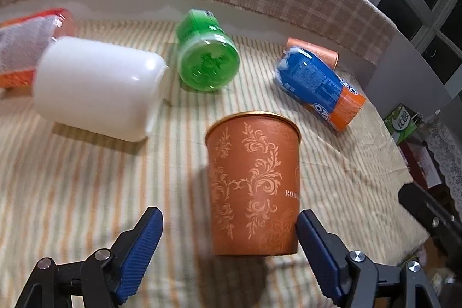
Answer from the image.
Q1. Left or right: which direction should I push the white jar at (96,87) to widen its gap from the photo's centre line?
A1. Left.

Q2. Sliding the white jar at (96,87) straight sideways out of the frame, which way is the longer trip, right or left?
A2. Right.

